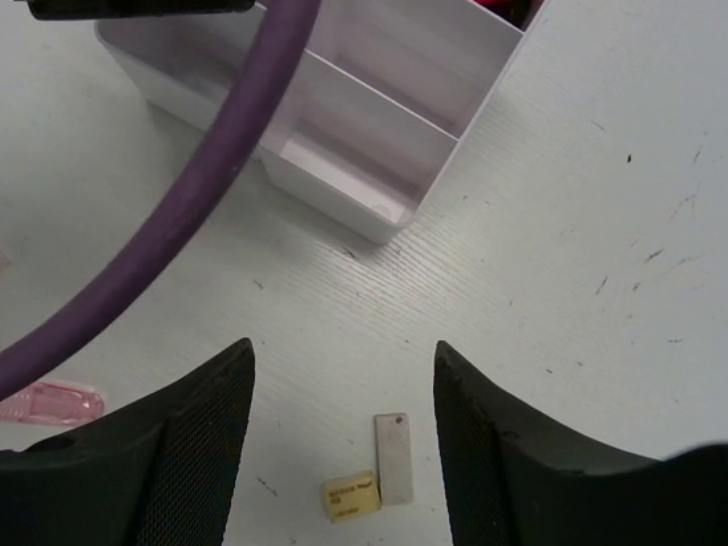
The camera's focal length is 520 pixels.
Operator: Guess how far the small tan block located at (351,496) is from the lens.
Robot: 30.9 cm
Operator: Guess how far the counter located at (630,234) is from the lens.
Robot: 35.6 cm
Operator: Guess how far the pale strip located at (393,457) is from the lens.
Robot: 31.5 cm
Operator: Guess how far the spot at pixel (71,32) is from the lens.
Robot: 33.3 cm
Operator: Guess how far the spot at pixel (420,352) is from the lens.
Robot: 33.4 cm
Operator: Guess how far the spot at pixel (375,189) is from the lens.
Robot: 33.9 cm
